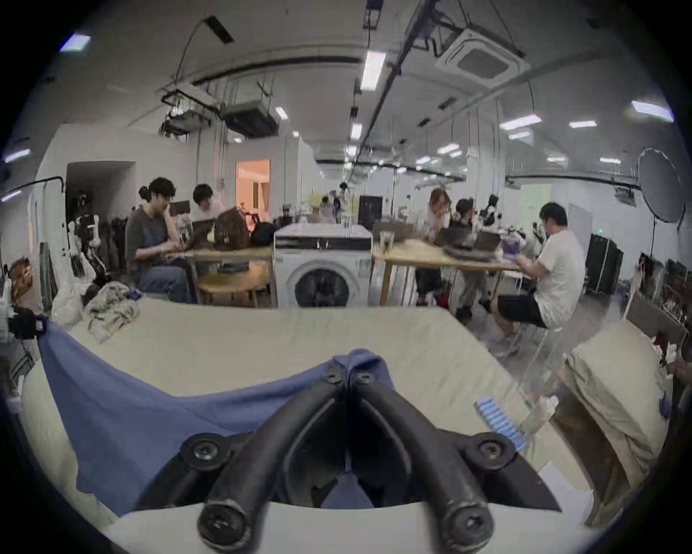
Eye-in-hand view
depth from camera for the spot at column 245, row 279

157.5 centimeters.

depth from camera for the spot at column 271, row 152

503.7 centimeters.

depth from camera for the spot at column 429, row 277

187.1 centimeters.

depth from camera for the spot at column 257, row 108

340.1 centimeters.

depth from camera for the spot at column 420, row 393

47.5 centimeters.

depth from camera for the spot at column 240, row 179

534.9 centimeters.

